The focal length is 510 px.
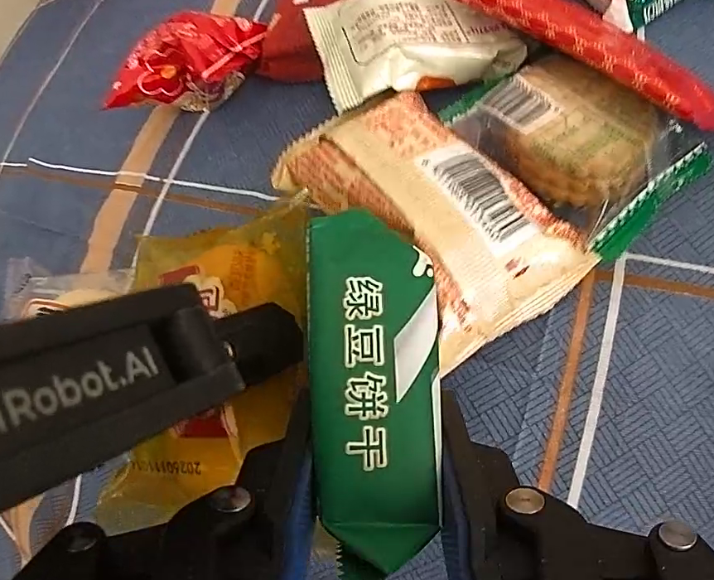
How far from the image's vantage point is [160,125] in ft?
0.824

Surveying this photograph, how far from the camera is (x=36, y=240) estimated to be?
26.6 centimetres

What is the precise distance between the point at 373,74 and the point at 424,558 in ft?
0.519

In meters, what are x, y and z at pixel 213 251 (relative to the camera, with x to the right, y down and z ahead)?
(-0.041, -0.011, 0.141)

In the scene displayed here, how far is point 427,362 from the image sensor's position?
99mm

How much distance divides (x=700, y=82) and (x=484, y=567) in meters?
0.181

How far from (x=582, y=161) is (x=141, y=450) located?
0.475 ft

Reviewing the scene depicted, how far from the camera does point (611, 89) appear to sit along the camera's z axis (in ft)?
0.457

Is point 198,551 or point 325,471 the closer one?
point 198,551

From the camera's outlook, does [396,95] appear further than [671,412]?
Yes

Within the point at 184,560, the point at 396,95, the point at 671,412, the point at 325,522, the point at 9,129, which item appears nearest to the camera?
the point at 184,560

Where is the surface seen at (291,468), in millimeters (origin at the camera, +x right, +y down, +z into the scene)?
(-12, 32, 86)

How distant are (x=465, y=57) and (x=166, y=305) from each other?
149 mm

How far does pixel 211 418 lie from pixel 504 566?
0.077 metres

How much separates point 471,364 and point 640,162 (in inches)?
3.15

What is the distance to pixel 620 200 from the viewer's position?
133 millimetres

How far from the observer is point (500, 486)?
8.4 cm

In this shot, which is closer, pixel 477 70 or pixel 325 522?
pixel 325 522

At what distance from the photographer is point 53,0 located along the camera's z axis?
1.457 feet

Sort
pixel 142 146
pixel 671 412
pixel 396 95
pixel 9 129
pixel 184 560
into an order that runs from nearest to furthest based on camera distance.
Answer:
pixel 184 560 < pixel 671 412 < pixel 396 95 < pixel 142 146 < pixel 9 129

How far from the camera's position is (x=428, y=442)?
95 mm

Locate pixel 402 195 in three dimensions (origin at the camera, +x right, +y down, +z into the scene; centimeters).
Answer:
(1.3, -2.7, 14.3)

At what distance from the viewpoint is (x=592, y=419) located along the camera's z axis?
133 mm
